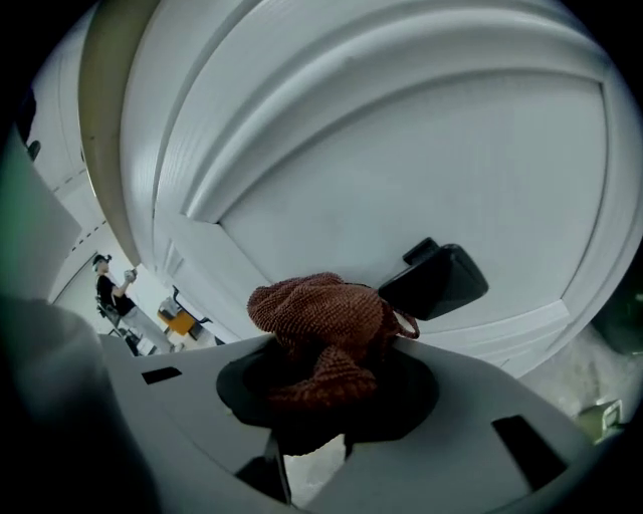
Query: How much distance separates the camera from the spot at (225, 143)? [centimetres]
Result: 4.3
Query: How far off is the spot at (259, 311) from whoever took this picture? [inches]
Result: 3.1
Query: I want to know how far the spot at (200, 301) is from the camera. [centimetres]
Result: 19.9
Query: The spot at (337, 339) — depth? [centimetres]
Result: 6.9
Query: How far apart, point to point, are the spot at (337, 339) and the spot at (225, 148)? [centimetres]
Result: 9.6
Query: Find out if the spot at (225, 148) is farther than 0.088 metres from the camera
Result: No.
